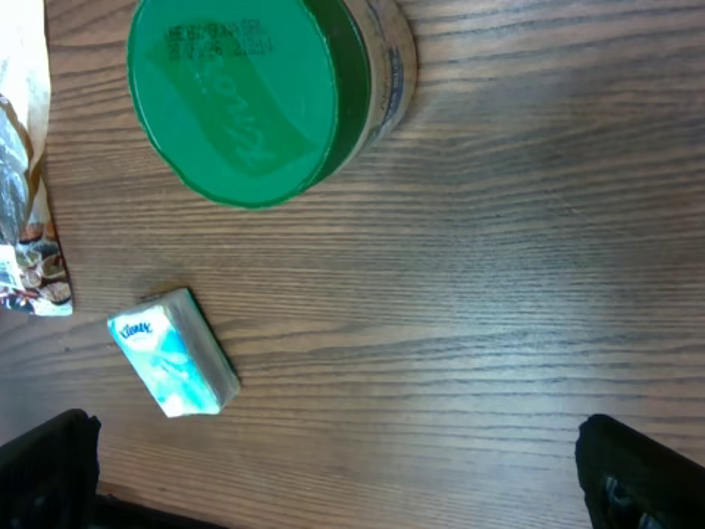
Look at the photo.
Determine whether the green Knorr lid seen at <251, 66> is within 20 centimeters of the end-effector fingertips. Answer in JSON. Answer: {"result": true}
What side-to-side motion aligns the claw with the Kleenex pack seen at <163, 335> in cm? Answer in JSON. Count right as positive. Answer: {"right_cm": -10.6}
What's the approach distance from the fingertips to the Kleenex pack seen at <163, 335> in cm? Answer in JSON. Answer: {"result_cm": 15.4}
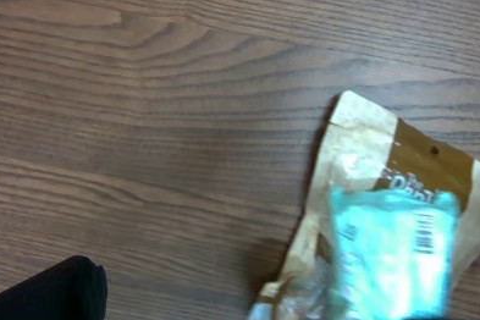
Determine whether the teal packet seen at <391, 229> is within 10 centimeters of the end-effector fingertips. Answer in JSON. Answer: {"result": false}
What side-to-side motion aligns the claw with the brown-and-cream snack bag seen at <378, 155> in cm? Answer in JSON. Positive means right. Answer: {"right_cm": 5.9}
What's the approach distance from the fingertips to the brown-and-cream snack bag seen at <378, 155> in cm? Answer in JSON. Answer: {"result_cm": 15.9}
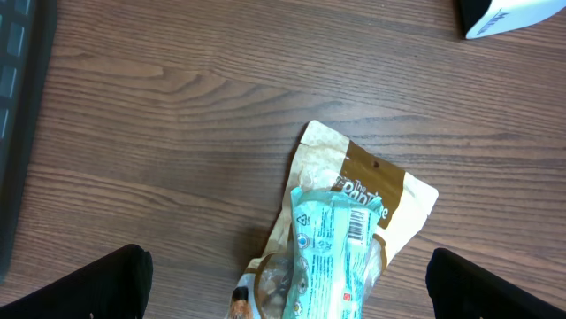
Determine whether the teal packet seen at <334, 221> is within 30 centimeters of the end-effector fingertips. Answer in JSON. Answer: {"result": true}
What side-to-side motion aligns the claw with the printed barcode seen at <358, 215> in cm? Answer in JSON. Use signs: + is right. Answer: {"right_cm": 6.4}
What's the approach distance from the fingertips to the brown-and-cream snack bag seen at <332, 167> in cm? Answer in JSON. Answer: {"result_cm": 16.2}
